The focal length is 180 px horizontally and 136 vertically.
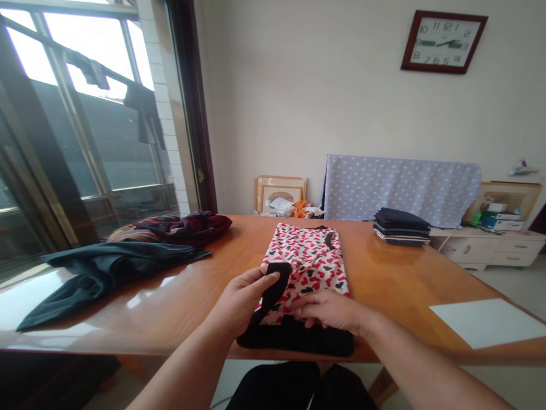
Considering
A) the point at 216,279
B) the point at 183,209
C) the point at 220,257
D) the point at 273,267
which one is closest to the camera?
the point at 273,267

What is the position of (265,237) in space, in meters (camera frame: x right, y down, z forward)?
(-0.024, 0.181, 0.759)

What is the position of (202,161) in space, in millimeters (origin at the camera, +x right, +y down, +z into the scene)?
(-520, -448, 1570)

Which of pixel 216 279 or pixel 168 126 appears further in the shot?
pixel 168 126

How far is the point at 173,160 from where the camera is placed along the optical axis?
1.645 m

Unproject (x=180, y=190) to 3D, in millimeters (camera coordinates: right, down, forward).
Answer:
(-773, -164, 1784)

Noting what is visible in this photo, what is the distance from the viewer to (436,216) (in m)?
1.401

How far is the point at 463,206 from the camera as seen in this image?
1363 mm

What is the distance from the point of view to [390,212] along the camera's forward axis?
69.6cm

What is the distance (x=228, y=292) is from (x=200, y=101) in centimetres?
164.4

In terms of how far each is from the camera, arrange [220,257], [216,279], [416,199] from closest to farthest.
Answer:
[216,279] < [220,257] < [416,199]

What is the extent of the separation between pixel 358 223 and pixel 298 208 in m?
0.615

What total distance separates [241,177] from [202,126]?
606mm

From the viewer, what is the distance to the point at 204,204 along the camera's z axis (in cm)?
173.4

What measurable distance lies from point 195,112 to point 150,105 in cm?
151.9

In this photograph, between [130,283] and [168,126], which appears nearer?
[130,283]

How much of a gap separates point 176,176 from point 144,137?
110.6 cm

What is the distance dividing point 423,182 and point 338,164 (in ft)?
2.532

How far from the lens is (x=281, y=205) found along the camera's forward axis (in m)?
1.682

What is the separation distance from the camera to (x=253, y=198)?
76.85 inches

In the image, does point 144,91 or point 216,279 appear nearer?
point 216,279

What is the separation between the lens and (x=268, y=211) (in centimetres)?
182.2

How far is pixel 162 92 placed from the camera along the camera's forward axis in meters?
1.403
